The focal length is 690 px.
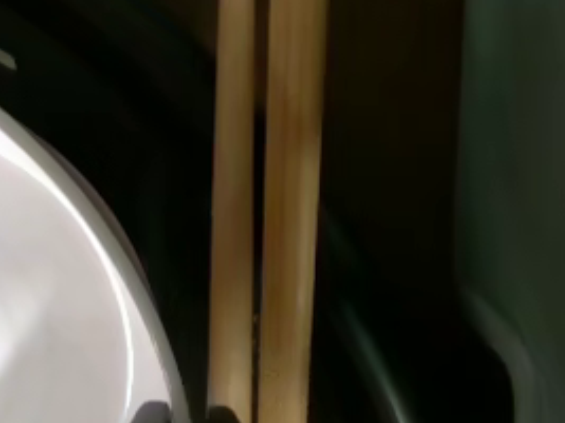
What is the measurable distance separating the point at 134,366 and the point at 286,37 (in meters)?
0.065

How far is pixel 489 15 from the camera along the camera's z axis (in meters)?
0.115

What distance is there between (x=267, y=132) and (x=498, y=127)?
0.038 m

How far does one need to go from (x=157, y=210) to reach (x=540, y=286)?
60mm

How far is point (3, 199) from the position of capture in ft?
0.377

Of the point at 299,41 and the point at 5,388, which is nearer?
the point at 299,41

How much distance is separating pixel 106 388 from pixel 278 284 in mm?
44

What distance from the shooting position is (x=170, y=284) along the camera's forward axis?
121 mm

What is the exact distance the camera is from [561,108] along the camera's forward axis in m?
0.095

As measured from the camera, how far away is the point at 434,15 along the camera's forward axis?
126mm

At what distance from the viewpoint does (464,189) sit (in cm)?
12.4

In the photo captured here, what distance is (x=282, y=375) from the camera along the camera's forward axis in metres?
0.103

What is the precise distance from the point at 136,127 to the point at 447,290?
0.063m

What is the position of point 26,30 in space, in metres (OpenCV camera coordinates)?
(-0.044, -0.031, 0.112)

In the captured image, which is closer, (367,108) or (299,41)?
(299,41)

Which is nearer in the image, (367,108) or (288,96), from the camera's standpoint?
(288,96)

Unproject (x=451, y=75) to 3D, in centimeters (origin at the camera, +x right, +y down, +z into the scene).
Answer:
(2.9, -2.4, 12.6)

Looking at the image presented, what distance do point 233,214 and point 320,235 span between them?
1.7cm

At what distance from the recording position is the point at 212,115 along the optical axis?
110 mm

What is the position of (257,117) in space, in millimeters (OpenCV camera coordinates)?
(-4, -14, 100)

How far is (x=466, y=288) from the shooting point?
122mm
